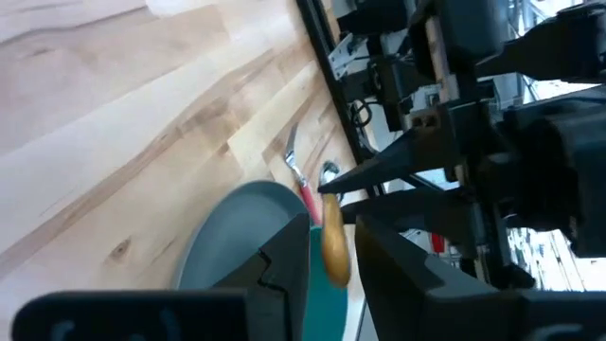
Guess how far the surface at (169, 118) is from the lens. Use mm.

282 mm.

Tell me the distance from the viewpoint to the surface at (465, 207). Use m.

0.152 m.

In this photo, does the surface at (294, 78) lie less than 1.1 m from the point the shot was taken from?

Yes.

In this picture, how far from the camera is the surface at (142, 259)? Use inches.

9.5 in.

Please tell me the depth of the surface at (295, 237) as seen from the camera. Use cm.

8.5 cm.

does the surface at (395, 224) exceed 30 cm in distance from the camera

No.

